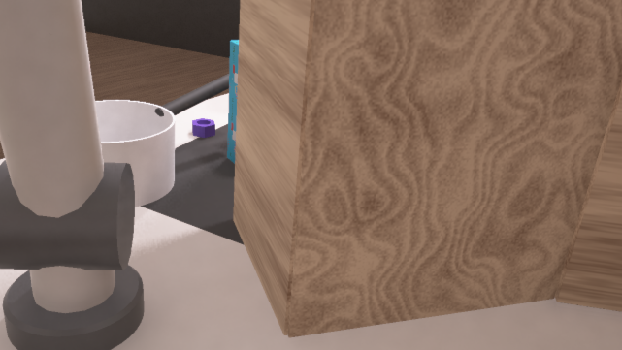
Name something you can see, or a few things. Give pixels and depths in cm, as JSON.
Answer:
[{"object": "nut", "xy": [203, 127], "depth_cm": 98.5}]

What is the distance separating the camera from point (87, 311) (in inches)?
19.86

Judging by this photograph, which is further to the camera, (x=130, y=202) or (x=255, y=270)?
(x=255, y=270)

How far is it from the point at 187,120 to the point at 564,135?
0.689 m

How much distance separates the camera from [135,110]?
2.793 feet

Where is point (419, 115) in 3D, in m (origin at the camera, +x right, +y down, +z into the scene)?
(0.090, -0.050, 0.494)

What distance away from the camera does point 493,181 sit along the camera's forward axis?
1.812 ft

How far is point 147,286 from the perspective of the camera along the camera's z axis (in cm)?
60.2

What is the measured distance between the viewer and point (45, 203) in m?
0.443

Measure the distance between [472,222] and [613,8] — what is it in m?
0.221

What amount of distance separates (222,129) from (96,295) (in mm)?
561

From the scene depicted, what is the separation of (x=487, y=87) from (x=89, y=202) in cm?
34.5

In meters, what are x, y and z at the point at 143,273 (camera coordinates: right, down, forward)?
(-0.182, 0.107, 0.622)

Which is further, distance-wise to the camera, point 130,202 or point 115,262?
point 130,202

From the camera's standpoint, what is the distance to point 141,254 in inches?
25.77

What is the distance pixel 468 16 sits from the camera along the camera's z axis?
0.470 metres

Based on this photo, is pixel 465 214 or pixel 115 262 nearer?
pixel 115 262

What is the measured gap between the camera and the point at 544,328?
1.983 feet
